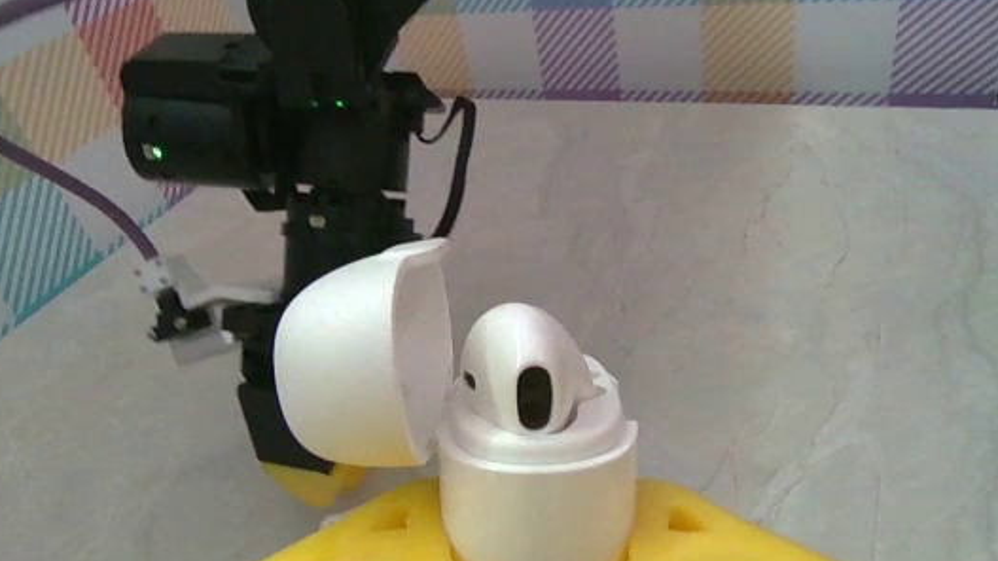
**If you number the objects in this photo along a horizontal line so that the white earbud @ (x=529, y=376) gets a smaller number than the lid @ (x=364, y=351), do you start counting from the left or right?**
right

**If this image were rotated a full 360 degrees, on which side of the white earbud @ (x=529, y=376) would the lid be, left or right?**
left

